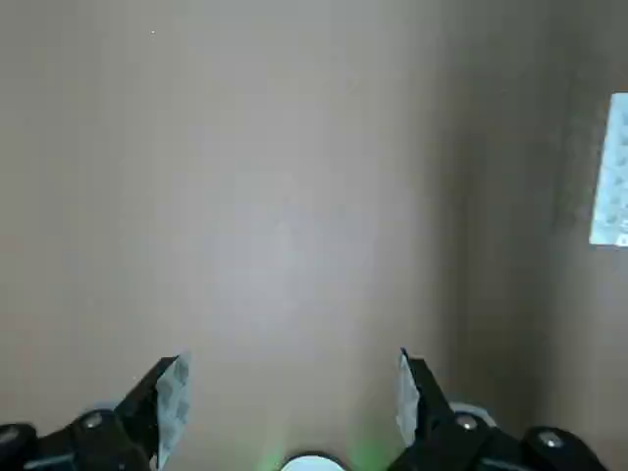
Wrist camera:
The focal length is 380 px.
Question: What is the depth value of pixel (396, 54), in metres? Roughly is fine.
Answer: Approximately 0.56m.

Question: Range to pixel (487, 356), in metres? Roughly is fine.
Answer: Roughly 0.64m from the viewpoint.

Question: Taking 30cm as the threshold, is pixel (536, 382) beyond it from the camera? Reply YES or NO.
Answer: YES

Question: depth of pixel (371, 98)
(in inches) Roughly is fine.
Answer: It's about 23in away.

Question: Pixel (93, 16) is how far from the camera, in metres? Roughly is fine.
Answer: Pixel (93, 16) sits about 0.59m away.

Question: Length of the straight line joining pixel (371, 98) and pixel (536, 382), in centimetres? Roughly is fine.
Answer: Roughly 54cm.

